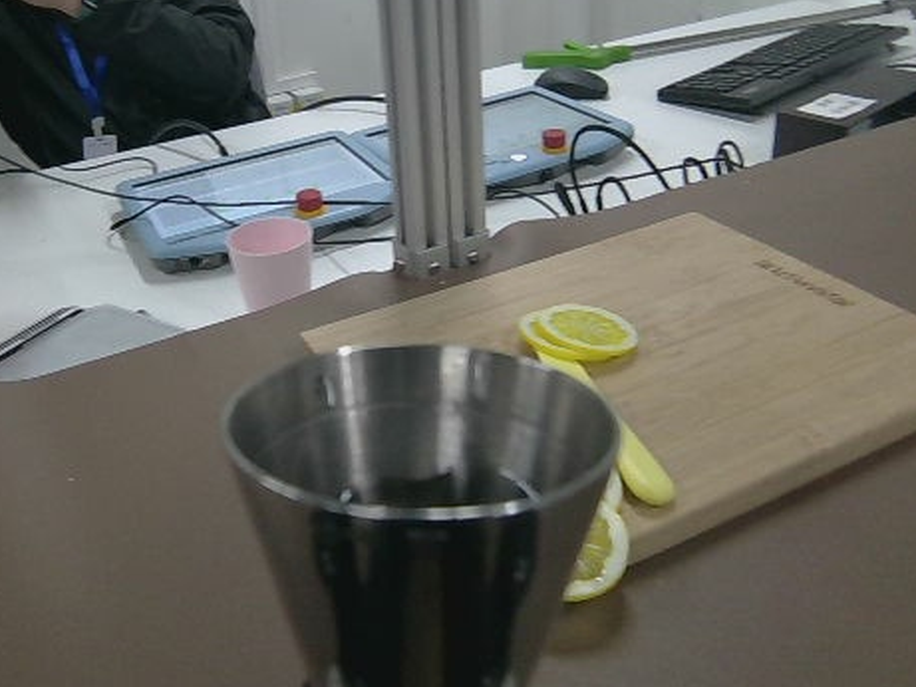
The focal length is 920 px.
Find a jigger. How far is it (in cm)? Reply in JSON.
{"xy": [372, 529], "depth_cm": 19.3}
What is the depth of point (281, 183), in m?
1.06
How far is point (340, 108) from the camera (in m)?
1.37
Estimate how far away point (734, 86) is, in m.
1.24
